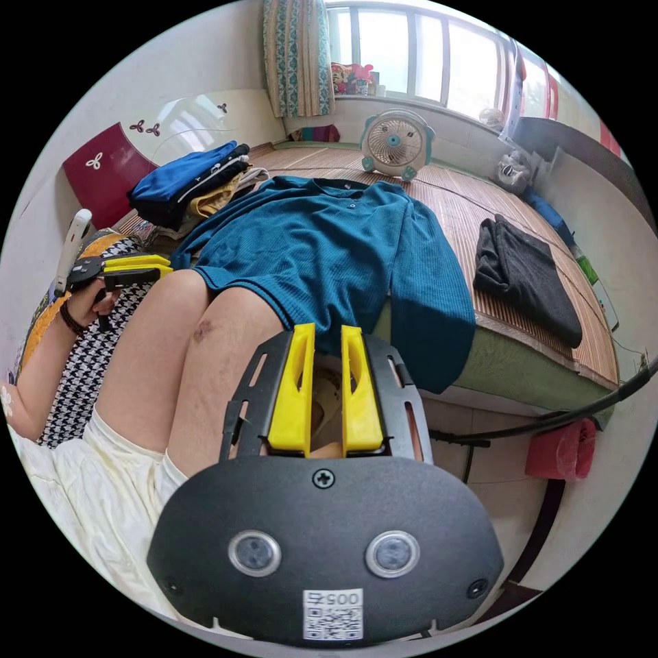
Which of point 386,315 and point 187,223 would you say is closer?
point 386,315

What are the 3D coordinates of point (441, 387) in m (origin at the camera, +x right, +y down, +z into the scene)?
(0.205, 0.102, 0.314)

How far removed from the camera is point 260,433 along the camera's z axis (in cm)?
6.0

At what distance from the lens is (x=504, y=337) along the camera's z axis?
237 millimetres

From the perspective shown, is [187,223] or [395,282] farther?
[187,223]

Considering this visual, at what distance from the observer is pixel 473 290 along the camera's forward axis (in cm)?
28.2

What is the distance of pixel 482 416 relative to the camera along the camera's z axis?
0.565m

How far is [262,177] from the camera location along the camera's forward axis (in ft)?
1.627

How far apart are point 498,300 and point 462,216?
0.321m

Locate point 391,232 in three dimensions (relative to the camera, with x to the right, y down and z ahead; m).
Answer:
(0.112, -0.184, 0.319)

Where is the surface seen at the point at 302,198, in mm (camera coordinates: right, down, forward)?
(-71, -331, 411)

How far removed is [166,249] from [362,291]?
21.59 inches

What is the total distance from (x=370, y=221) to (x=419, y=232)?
0.338ft

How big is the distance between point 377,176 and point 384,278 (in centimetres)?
57.6

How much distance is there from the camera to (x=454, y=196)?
505 mm

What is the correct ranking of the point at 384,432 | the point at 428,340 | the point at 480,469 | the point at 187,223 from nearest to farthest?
the point at 384,432 → the point at 428,340 → the point at 187,223 → the point at 480,469

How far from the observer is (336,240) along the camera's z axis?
34.6cm

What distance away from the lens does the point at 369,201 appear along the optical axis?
416 mm

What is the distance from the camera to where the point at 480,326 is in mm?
248

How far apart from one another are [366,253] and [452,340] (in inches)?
7.85

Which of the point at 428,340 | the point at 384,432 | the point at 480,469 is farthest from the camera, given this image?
the point at 480,469

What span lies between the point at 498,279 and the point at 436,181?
2.159 feet

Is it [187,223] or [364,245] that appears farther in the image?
[187,223]
